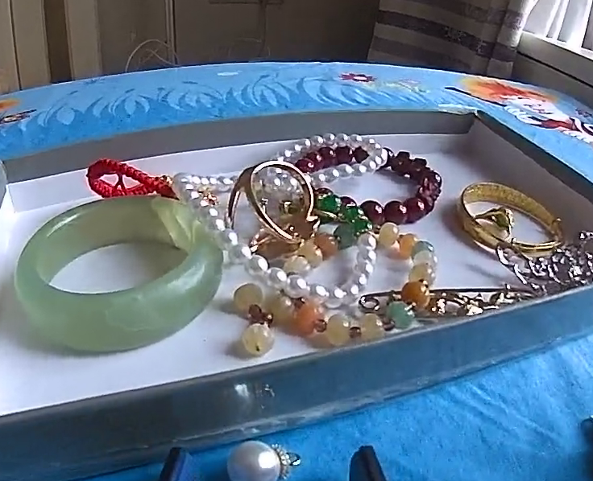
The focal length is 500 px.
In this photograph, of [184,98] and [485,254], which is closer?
[485,254]

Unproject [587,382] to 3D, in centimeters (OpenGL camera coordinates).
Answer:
(11.0, -4.8, -15.8)

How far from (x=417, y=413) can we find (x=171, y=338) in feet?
0.274

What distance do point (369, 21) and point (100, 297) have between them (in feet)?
4.055

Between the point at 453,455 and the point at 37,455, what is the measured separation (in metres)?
0.115

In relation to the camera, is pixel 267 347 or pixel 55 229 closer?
pixel 267 347

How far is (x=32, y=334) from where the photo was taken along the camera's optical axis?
0.516 ft

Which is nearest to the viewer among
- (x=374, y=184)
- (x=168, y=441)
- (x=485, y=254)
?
(x=168, y=441)

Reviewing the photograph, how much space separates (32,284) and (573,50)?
0.778 m

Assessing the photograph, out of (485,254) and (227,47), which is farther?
(227,47)

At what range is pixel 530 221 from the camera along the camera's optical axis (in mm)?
252

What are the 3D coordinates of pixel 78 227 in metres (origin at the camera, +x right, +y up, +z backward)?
(-0.088, 0.008, -0.190)

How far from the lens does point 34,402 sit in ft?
0.435

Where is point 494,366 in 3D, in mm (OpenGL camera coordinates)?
(70, -42, -161)

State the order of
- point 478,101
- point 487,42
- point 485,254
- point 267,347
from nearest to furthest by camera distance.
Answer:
point 267,347, point 485,254, point 478,101, point 487,42

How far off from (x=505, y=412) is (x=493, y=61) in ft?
2.405

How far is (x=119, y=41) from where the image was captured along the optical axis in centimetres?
107.6

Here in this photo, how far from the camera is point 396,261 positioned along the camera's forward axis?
206 millimetres

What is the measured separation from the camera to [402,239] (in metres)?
0.209

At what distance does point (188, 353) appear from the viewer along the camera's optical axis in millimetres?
155

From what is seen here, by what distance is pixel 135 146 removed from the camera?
245 mm

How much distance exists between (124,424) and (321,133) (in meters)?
0.213

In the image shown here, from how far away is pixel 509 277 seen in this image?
8.09 inches
